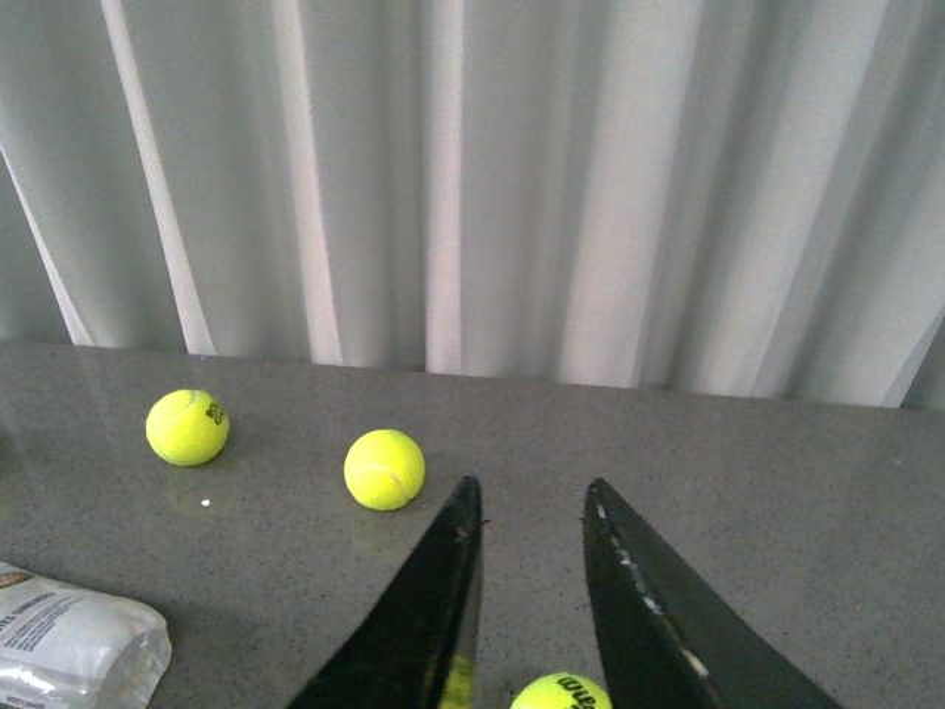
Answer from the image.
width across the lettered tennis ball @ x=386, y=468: 66 mm
